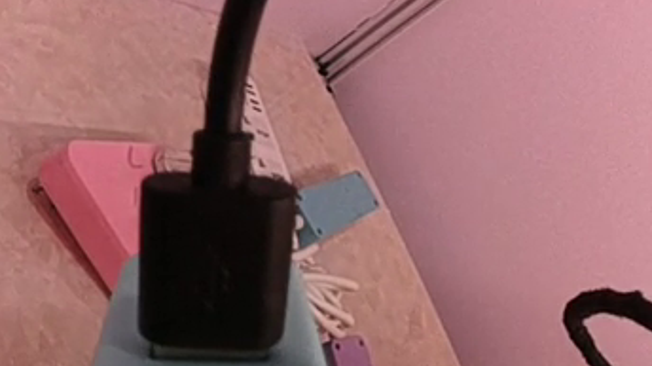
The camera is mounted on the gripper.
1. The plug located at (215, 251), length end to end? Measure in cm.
2.3 cm
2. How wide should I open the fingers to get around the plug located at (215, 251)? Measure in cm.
1.5 cm
